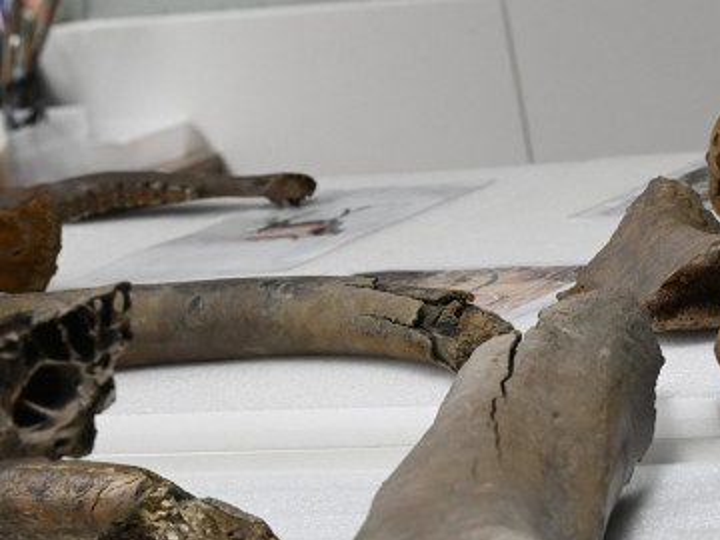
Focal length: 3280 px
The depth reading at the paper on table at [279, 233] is 2.18 m.
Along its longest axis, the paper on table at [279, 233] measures 0.27 m.
